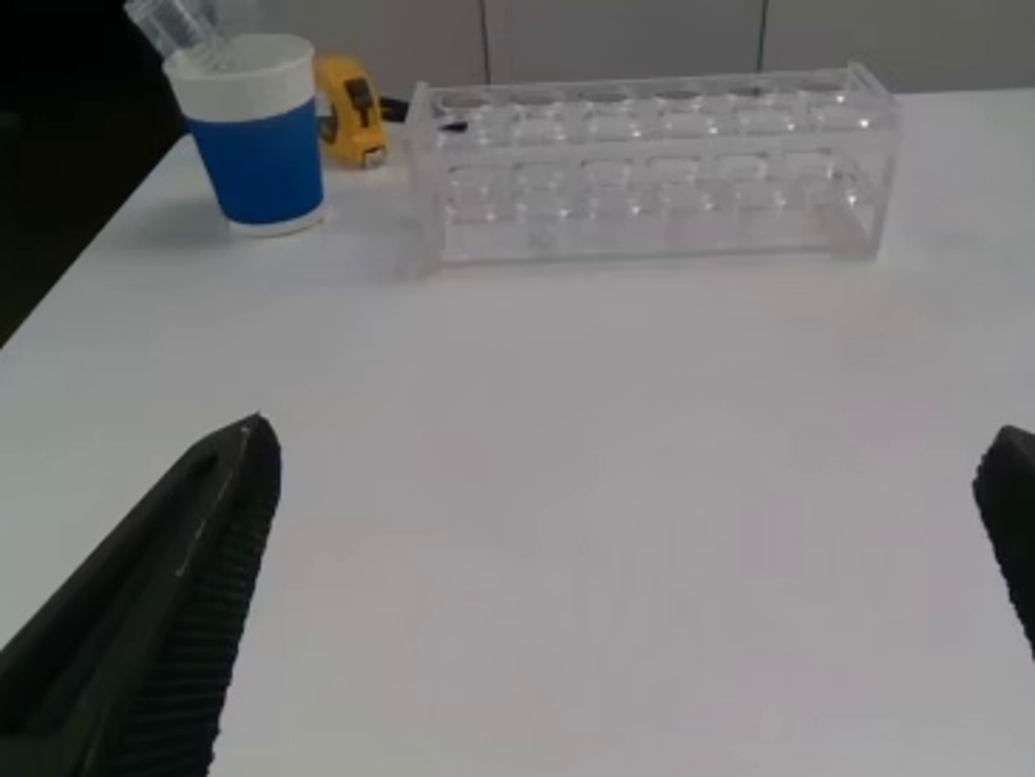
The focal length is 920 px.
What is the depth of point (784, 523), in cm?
31.9
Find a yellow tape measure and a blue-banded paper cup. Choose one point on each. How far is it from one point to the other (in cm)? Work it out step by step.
Yellow tape measure: pixel (353, 134), depth ≈ 58.2 cm
Blue-banded paper cup: pixel (248, 100), depth ≈ 46.8 cm
Gap across the image ≈ 4.0 cm
Depth gap = 58.2 − 46.8 = 11.4 cm
Straight-line distance = √(gap across the image² + depth gap²) = √(4.0² + 11.4²) = 12.1 cm
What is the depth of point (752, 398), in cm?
37.6
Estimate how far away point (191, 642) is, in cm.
8.9
